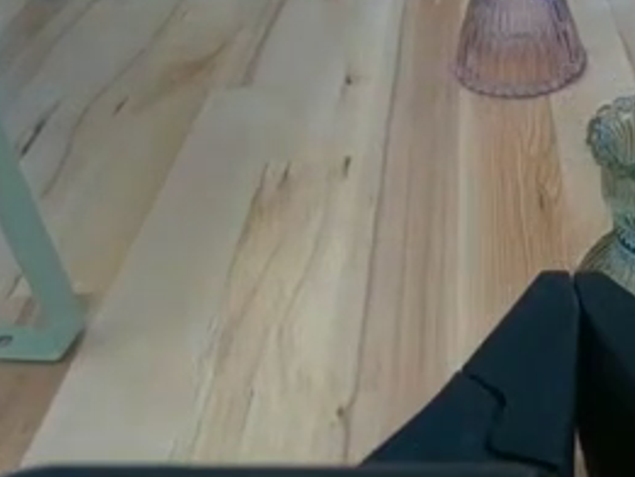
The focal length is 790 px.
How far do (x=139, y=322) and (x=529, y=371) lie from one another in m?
0.25

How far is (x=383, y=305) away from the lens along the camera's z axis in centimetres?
28.9

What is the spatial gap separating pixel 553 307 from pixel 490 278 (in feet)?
0.66

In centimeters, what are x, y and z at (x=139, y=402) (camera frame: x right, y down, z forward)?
(-5.5, 5.2, 27.9)

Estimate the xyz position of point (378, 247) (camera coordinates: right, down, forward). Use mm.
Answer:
(24, 3, 314)

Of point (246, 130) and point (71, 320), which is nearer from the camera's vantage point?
point (71, 320)

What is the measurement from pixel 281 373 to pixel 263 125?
16.2 cm

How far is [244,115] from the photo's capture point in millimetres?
412

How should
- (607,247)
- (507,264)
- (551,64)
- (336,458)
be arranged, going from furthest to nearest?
(551,64)
(507,264)
(336,458)
(607,247)

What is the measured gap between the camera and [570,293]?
9.4cm

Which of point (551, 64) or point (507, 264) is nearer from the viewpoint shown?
point (507, 264)

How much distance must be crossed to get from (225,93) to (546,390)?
1.252 ft

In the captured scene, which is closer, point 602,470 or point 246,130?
point 602,470

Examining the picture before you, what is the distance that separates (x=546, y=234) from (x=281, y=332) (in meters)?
0.10

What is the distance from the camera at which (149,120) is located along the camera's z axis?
0.43m

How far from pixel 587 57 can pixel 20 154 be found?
288mm

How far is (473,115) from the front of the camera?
37.3cm

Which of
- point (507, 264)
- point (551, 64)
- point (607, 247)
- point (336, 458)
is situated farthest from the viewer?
point (551, 64)

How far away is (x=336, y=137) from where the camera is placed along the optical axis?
0.38m

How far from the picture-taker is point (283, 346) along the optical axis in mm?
285

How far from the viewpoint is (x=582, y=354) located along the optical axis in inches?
3.23

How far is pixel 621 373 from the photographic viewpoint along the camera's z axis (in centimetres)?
7.3

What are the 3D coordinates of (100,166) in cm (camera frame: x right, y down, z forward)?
(-9.8, -3.4, 39.8)
